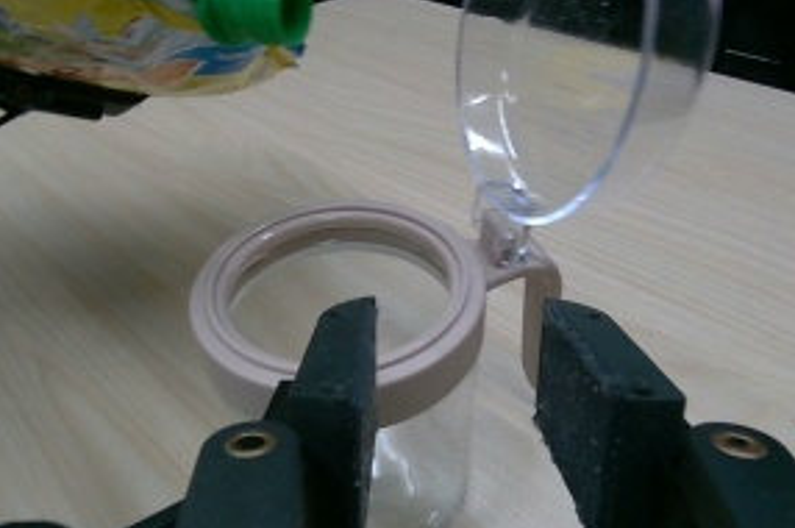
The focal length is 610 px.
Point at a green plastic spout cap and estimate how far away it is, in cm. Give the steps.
Location: (251, 6)
Endpoints: (198, 9), (309, 9)
Span in pixels = 309 - 198 = 111 px
Actual span ≈ 2.5 cm
Distance = focal length · actual span / span in pixels = 610 · 2.5 / 111 = 13.7 cm
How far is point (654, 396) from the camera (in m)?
0.074
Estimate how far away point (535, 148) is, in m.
0.160
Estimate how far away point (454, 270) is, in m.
0.167
